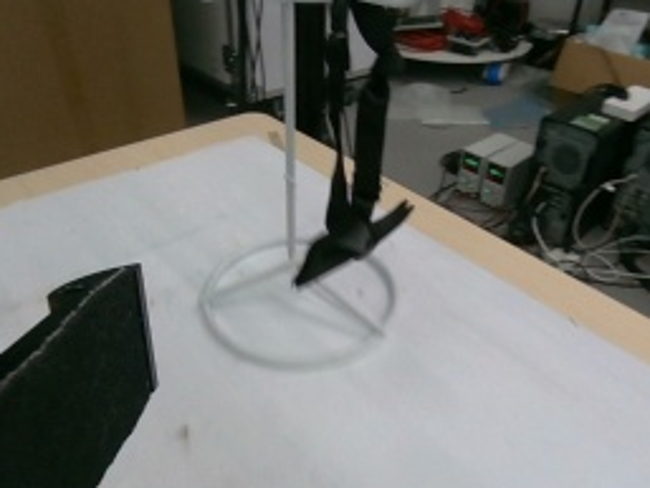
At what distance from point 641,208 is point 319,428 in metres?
1.588

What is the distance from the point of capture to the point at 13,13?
162.2cm

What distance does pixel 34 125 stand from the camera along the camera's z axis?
1.790m

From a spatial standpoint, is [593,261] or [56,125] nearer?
[593,261]

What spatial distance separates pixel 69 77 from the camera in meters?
1.783

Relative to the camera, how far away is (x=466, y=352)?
0.346 m

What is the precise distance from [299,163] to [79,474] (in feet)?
1.660

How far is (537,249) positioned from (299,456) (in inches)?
57.27

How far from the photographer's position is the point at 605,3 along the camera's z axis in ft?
9.441

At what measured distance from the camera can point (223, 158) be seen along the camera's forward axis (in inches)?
22.53

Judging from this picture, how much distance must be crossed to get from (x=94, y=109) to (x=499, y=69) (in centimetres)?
205.3

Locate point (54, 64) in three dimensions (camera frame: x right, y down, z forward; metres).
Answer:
(-0.828, -0.551, 1.741)

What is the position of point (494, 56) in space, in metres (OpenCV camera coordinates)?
(0.889, -0.977, 2.860)

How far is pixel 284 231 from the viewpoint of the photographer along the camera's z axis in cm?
45.9

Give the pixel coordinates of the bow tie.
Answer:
[352, 233]

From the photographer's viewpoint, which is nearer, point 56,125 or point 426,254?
point 426,254

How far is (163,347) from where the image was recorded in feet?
1.146

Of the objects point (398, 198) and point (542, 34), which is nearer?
point (398, 198)
